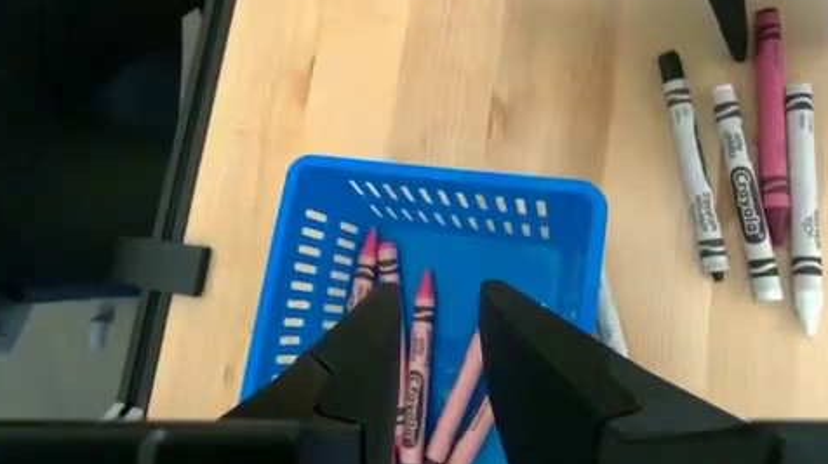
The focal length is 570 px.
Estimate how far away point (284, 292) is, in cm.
21.2
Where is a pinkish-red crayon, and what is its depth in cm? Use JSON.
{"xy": [769, 28], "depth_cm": 21.5}
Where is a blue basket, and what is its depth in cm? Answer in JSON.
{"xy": [484, 226], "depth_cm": 22.8}
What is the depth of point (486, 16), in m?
0.262
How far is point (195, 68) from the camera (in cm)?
31.3
